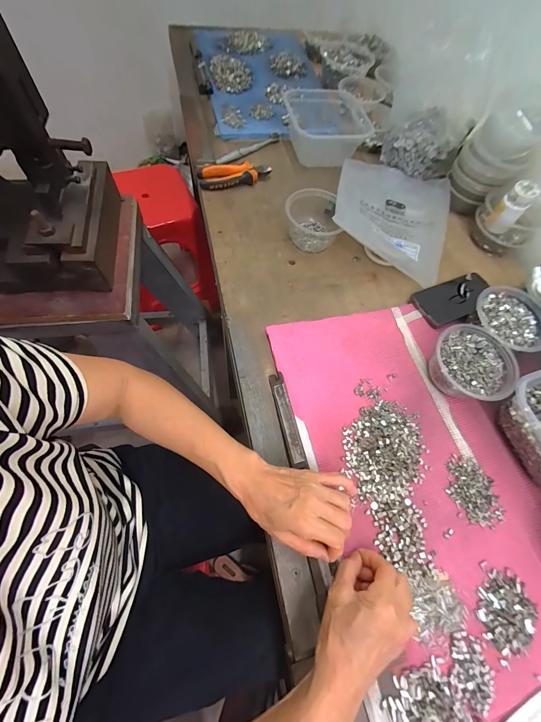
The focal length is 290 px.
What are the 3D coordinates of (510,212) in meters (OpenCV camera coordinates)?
(0.437, -0.269, 0.530)

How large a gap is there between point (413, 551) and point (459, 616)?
0.075 metres

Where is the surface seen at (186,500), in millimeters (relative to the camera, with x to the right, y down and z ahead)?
(-148, 244, 513)

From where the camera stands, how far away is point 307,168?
645 millimetres

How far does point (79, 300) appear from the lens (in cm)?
50.7

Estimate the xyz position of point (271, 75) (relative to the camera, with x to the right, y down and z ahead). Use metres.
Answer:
(0.002, -0.747, 0.763)

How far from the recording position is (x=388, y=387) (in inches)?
17.27

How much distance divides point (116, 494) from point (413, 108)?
918 millimetres

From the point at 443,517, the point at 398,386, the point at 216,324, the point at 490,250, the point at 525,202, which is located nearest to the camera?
the point at 443,517

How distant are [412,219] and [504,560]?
0.558m

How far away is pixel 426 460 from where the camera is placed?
400mm

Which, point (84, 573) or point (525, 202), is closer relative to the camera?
point (84, 573)

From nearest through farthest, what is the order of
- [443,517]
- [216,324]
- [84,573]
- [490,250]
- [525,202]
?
1. [84,573]
2. [443,517]
3. [525,202]
4. [490,250]
5. [216,324]

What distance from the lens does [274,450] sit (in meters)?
0.401

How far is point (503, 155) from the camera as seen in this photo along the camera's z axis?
54.2cm

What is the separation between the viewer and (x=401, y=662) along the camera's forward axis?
0.309m

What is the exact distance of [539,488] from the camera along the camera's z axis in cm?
40.2

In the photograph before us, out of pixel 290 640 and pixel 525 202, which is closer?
pixel 290 640

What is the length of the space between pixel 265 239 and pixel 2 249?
1.420 feet

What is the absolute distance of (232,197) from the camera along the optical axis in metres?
0.591

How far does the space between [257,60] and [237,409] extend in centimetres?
108.4

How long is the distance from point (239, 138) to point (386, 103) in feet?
1.269

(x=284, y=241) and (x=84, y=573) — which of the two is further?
(x=284, y=241)
